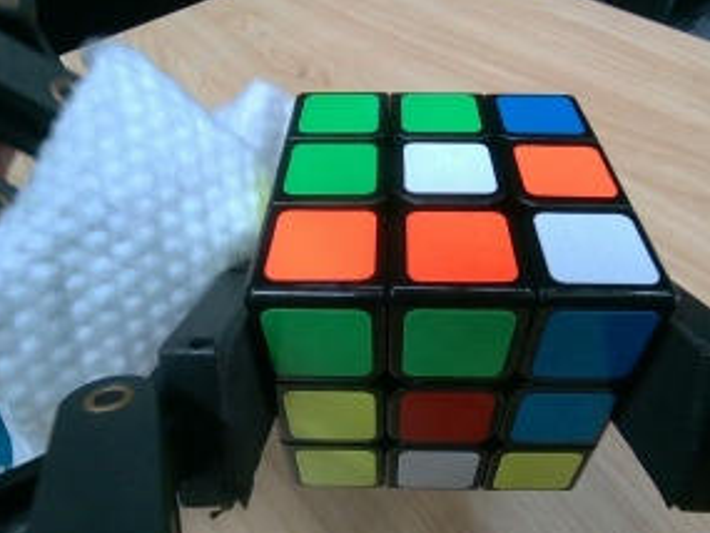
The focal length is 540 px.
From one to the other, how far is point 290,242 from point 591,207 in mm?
41

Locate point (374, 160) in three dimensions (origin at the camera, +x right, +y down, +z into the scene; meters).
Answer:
(0.003, -0.016, 0.080)

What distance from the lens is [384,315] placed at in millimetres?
65

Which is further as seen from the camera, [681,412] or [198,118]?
[198,118]

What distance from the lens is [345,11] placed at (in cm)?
38.7

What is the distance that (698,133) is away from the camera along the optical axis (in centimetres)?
26.7

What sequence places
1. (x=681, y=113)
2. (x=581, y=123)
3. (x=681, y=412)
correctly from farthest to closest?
1. (x=681, y=113)
2. (x=581, y=123)
3. (x=681, y=412)

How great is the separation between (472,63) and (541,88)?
0.156 ft

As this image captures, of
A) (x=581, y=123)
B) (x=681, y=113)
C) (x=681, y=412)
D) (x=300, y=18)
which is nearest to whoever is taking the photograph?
(x=681, y=412)

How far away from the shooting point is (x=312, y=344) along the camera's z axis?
69 mm

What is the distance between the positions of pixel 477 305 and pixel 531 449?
0.113 ft

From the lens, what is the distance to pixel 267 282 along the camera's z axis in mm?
64

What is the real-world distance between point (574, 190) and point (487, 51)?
29.5 centimetres

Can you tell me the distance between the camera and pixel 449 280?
6.4 centimetres

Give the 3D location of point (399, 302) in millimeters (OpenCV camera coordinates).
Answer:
(5, 4, 63)

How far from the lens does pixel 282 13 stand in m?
0.39

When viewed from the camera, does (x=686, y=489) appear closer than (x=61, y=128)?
Yes

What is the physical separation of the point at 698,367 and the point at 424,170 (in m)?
0.04

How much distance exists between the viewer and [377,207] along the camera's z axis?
0.07 m

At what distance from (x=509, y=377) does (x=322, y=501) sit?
11.7 centimetres

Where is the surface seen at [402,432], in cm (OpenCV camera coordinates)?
(0.7, 2.5, 8.1)

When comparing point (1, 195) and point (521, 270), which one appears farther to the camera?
point (1, 195)

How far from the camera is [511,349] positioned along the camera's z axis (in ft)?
0.22
